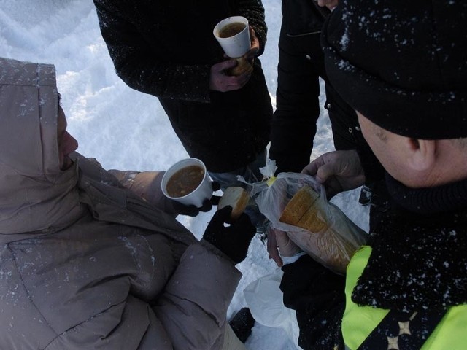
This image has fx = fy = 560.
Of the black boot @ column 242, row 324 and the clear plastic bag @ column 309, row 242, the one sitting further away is the black boot.
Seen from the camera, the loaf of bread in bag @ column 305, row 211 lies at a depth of 1112 mm.
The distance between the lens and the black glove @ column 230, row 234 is 1248 mm.
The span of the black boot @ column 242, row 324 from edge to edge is 101 mm.
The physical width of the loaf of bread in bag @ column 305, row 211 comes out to 89 mm.
